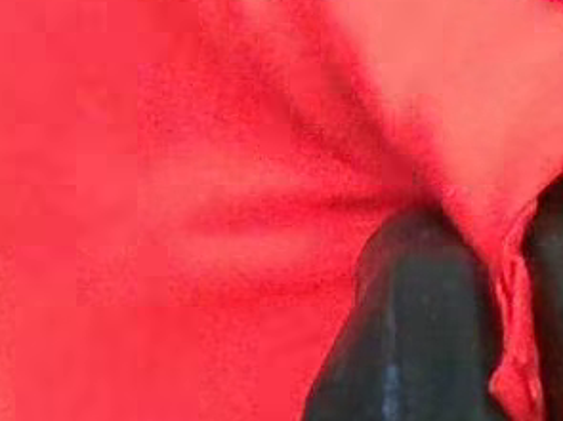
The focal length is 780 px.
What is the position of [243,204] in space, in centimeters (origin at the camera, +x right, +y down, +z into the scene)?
(-0.5, -0.1, 11.3)

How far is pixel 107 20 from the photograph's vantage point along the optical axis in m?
0.133

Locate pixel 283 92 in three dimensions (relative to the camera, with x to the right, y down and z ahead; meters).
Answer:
(0.001, -0.015, 0.105)

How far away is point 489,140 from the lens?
0.239 feet

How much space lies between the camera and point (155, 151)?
0.126 m

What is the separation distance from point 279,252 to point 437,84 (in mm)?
38

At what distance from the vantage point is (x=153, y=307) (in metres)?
0.125

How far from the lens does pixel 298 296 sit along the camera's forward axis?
10.8 centimetres

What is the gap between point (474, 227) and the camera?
6.9cm

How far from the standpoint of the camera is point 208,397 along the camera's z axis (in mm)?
118

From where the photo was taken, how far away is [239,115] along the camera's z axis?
114 mm

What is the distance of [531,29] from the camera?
83mm

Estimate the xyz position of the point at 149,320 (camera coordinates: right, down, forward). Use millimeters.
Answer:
(-21, 18, 126)
